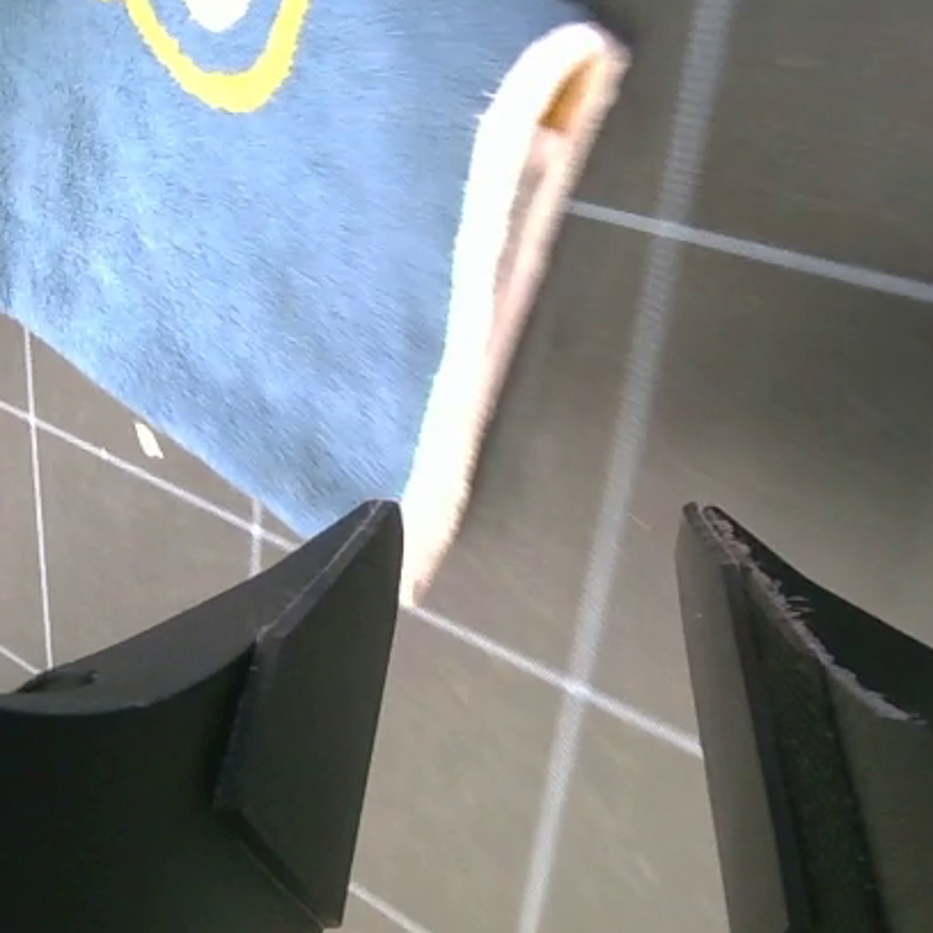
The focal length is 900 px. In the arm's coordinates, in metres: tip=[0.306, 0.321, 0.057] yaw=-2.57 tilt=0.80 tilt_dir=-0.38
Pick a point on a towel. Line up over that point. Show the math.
Towel: at (241, 131)
Going straight down, the gripper lands at: (648, 466)
Gap right in the picture ≈ -0.085 m
Gap up in the picture ≈ 0.066 m
Picture right, in the arm's axes = (cos(yaw), sin(yaw)) = (cos(-2.57), sin(-2.57)) = (-0.841, -0.541)
Picture up, in the arm's axes = (-sin(yaw), cos(yaw)) = (0.541, -0.841)
Move = gap right × picture right + gap up × picture up = -0.085 × (-0.841, -0.541) + 0.066 × (0.541, -0.841) = (0.107, -0.010) m
Target = tip + move = (0.306, 0.321) + (0.107, -0.010) = (0.413, 0.311) m
Distance to move = √(0.107² + (-0.010)²) = 0.107 m
Lined up already (within 0.02 m)? 0.107 ≥ 0.02, so no
